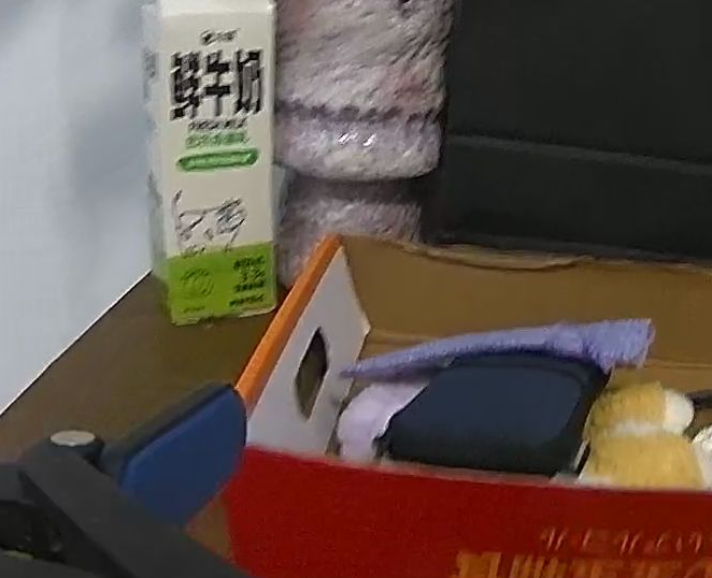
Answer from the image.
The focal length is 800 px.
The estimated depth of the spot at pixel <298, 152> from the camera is 51 cm.
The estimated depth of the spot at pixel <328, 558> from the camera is 30 cm.
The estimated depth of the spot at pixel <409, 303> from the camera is 50 cm.
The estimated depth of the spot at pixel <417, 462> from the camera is 29 cm.
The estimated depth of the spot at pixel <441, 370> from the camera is 37 cm.
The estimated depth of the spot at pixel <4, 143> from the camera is 70 cm.
